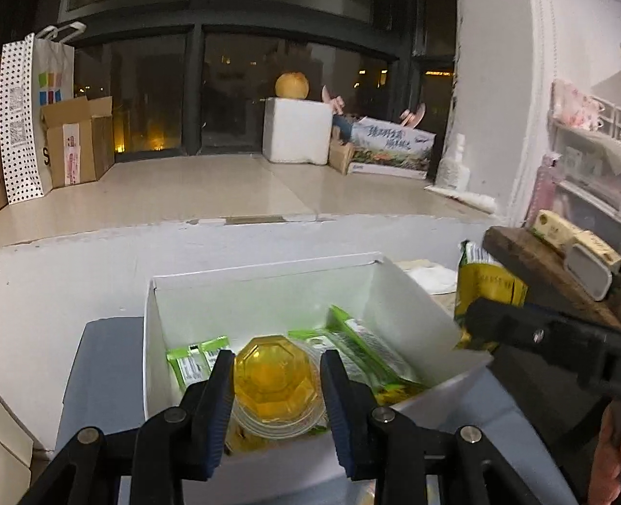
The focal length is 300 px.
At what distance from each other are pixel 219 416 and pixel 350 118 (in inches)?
30.62

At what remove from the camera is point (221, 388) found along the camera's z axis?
90 mm

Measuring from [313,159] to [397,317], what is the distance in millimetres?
568

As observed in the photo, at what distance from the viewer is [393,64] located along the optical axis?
918 millimetres

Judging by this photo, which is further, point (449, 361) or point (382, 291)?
point (382, 291)

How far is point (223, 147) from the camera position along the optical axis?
87.4 centimetres

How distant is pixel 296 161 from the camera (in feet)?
2.591

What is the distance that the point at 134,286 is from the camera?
38.3cm

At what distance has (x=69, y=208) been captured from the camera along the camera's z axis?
0.404 metres

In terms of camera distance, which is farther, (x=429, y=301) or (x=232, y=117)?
(x=232, y=117)

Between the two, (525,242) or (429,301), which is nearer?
(429,301)

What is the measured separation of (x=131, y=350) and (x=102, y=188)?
1.256 ft

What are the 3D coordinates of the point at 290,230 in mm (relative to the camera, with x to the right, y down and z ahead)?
(-30, -34, 449)

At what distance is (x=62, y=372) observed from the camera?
0.385m

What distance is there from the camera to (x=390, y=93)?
0.975 metres

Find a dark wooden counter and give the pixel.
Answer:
[541, 271]

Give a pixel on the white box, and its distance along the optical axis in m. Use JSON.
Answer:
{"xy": [406, 285], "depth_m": 0.344}

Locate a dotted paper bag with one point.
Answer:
(19,116)

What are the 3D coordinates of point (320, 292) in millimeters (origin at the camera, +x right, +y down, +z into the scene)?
(13, 50, 372)

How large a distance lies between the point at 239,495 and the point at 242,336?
0.208 m

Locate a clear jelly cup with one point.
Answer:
(273,387)
